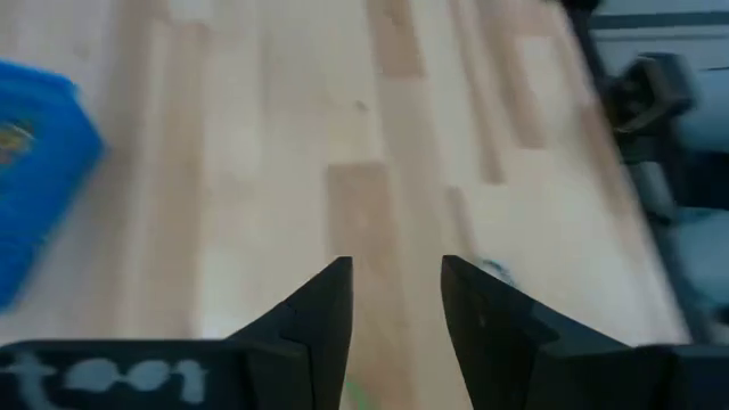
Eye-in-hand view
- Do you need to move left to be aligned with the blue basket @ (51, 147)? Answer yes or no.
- yes
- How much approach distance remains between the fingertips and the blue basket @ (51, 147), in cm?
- Approximately 11.9 cm.
